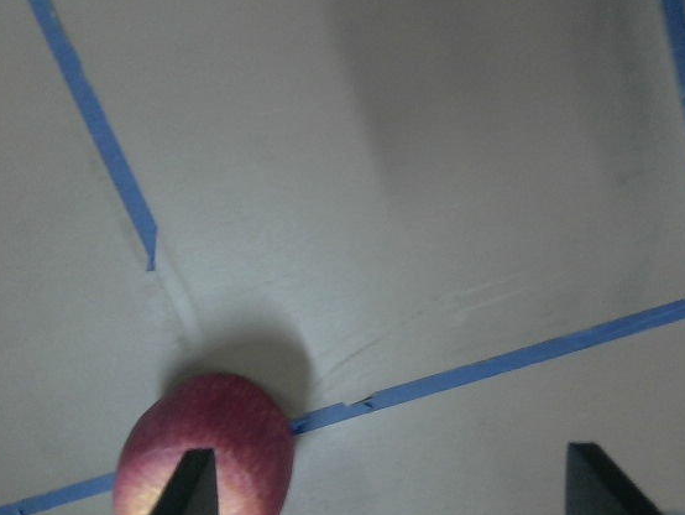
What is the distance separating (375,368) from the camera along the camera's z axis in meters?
0.268

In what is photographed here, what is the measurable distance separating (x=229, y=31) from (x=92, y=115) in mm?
68

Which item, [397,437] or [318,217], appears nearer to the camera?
[318,217]

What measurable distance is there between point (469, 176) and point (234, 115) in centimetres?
10.0

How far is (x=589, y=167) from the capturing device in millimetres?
237

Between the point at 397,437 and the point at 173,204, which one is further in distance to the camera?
the point at 397,437

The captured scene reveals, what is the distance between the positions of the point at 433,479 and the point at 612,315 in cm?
11.7

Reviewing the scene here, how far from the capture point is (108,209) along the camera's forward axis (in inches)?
9.87

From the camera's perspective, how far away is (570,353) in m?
0.262

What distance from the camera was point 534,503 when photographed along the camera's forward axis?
0.943 feet

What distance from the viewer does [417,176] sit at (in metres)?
0.240

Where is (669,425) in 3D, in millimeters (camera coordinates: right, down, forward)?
(155, 79, 271)

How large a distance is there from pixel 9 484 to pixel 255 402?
0.489ft

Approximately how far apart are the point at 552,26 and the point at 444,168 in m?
0.068

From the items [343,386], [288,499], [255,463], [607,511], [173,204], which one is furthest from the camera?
[288,499]

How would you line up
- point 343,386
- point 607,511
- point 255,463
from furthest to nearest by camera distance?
point 343,386 → point 255,463 → point 607,511

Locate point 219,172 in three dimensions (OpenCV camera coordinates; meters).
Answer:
(-0.052, -0.036, 0.244)

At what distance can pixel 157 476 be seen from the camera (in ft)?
0.770

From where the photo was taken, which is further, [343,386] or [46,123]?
[343,386]

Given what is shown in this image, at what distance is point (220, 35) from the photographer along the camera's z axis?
22.7cm

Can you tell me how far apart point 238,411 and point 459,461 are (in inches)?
4.43

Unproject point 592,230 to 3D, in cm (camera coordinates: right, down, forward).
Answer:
(10.7, -1.1, 24.4)

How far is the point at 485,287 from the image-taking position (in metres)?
0.254
